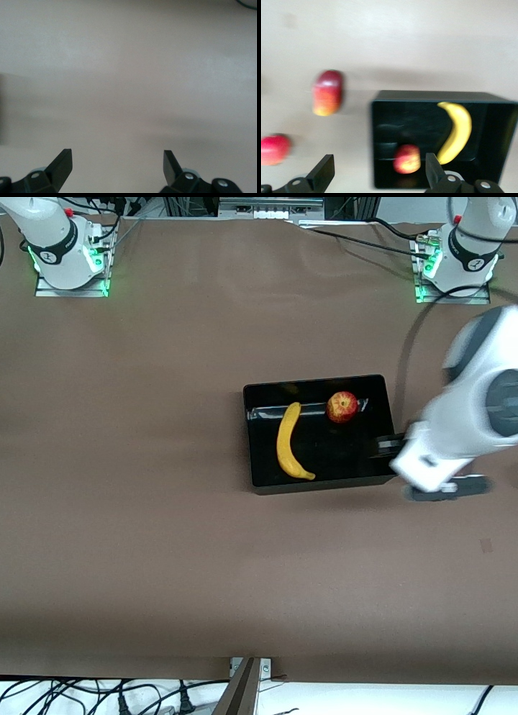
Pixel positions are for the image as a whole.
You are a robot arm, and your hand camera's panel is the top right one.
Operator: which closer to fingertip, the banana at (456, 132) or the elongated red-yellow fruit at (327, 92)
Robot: the elongated red-yellow fruit
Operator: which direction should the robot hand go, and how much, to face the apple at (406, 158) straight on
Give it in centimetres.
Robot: 5.1cm right, 11.8cm down
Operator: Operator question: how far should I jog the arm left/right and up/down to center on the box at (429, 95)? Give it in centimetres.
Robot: 10.1cm right, 5.0cm up
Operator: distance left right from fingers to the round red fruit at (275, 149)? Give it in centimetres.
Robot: 29.2cm left
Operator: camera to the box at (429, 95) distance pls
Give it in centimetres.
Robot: 36.4cm
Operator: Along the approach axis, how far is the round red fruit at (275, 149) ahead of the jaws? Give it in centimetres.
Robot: 23.2cm
